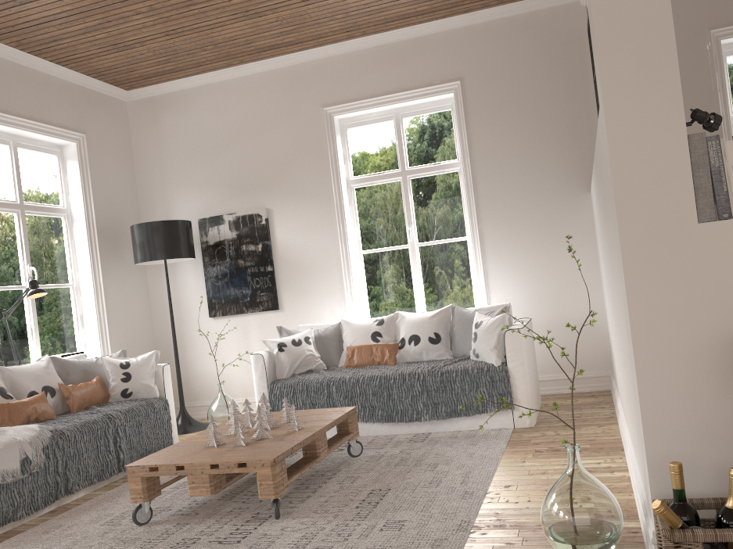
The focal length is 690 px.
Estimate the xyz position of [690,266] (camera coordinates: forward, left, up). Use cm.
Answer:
(210, -99, 2)

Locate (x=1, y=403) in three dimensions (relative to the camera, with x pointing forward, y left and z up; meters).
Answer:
(4.03, 2.10, -0.75)

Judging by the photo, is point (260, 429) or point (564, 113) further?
point (564, 113)

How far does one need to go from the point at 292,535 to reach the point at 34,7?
12.5ft

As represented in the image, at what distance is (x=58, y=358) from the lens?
4.76m

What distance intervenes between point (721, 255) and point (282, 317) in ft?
14.7

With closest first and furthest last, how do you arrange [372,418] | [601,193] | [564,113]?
[601,193] → [372,418] → [564,113]

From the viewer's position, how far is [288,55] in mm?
6027

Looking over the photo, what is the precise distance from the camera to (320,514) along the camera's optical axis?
3163 millimetres

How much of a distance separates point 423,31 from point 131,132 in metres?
2.90

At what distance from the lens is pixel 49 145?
19.0 feet

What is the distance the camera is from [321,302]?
604 cm

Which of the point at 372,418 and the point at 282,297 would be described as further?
the point at 282,297

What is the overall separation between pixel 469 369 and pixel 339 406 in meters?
0.94

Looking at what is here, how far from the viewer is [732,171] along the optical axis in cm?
207

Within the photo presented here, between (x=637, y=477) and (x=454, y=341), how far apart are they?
234 centimetres

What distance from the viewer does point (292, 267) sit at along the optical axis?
20.1 ft

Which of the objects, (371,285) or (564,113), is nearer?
(564,113)

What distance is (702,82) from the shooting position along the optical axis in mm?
5110

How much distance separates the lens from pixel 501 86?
5.55 m

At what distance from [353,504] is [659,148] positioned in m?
2.08

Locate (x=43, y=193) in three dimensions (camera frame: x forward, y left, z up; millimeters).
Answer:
(5715, 2637, 660)

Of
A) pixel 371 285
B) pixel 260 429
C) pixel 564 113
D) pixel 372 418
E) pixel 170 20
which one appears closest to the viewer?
pixel 260 429
